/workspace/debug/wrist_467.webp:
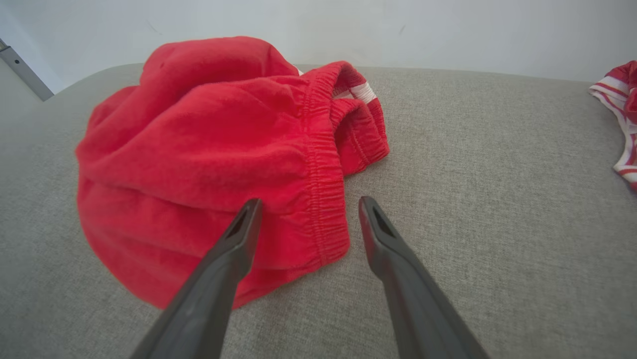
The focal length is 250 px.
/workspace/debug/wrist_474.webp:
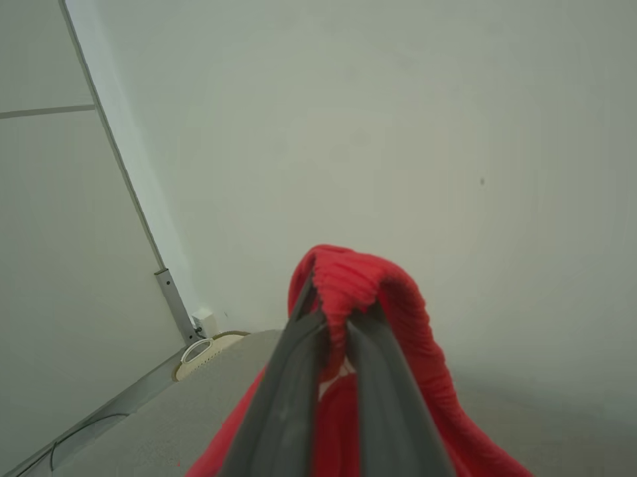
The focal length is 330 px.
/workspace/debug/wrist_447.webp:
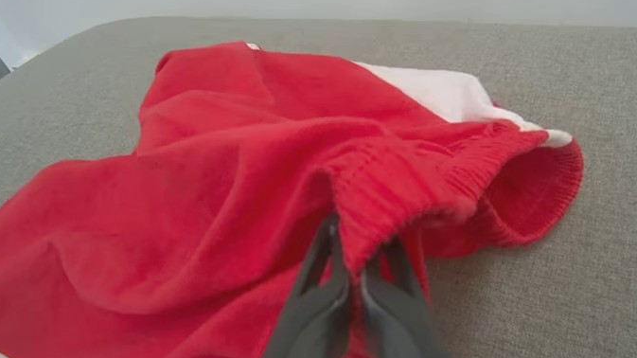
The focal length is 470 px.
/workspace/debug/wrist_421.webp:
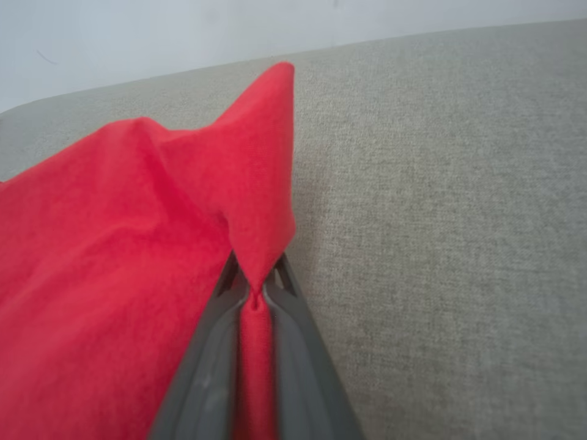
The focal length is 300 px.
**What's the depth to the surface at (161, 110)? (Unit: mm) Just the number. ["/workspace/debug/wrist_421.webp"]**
246

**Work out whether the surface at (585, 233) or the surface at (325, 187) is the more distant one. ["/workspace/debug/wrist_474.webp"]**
surface at (325, 187)

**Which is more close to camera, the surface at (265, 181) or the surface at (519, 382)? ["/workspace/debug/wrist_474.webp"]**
surface at (519, 382)

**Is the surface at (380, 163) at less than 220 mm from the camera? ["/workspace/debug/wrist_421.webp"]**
yep

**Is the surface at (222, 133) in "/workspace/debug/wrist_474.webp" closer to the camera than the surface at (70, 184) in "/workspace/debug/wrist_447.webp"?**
nope

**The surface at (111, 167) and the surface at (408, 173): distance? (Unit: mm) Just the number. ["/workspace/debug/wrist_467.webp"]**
167

